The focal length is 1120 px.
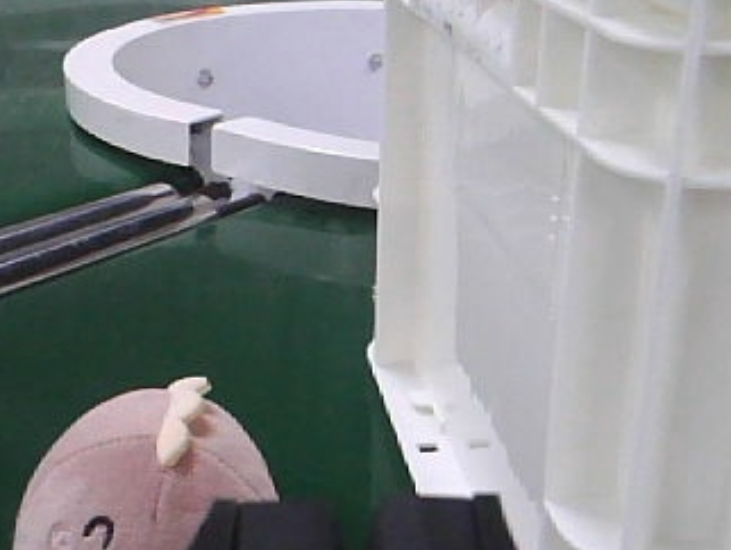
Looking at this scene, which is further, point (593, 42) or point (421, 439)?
point (421, 439)

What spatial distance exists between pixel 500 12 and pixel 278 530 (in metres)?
0.215

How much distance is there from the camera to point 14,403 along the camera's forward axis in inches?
18.72

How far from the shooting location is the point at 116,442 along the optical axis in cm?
30.8

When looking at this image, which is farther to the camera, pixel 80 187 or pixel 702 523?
pixel 80 187

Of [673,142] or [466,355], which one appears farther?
[466,355]

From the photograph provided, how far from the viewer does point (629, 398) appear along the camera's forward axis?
9.69 inches

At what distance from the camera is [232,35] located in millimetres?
1146

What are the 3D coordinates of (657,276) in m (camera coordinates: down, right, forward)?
(0.000, 0.058, 0.225)

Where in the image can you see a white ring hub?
(246, 96)

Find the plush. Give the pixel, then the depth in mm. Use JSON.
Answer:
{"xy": [119, 523], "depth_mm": 303}

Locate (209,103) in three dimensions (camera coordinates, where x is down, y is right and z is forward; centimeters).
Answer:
(-17.5, -15.9, 113.7)

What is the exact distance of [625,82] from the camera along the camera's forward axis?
0.226m

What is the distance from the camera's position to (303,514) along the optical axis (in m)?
0.104

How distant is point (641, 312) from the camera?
9.38 inches

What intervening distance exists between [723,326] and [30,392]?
339mm

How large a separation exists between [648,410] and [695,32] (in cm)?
7.9

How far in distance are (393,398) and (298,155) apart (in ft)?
0.891

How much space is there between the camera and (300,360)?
521 millimetres
